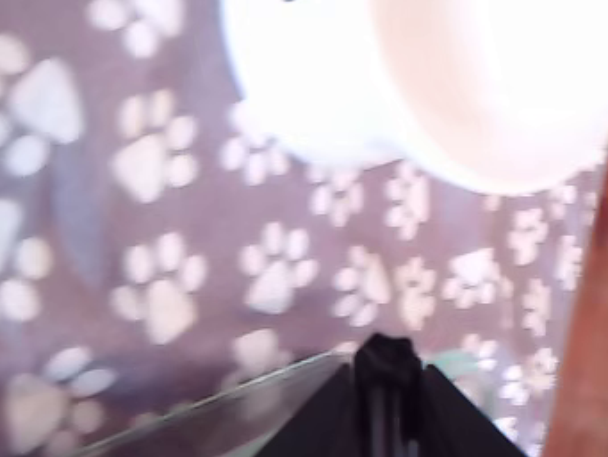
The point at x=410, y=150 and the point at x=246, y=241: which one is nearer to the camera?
the point at x=410, y=150
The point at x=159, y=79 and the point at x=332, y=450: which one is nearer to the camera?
the point at x=332, y=450
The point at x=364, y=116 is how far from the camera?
approximately 246 millimetres
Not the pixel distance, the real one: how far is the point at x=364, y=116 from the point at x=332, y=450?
approximately 159 millimetres
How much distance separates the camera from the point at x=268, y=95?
approximately 261 millimetres
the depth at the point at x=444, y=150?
approximately 234 millimetres
